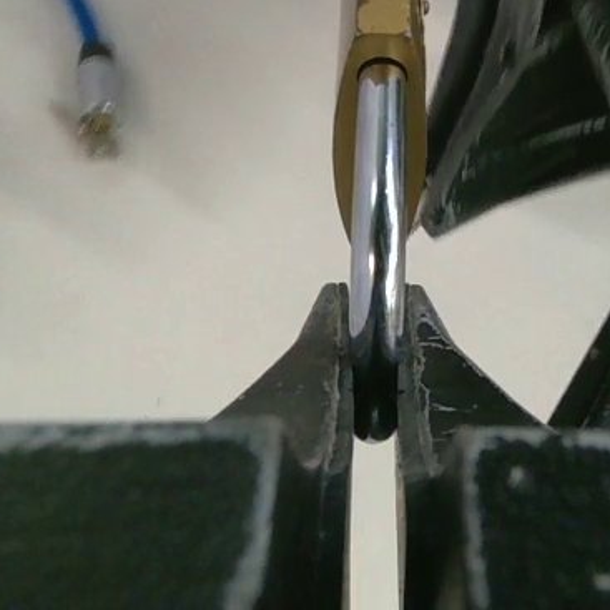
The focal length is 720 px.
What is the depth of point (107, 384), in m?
0.343
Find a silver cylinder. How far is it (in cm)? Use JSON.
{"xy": [378, 185], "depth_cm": 10.5}
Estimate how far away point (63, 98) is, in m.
0.425
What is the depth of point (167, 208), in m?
0.399
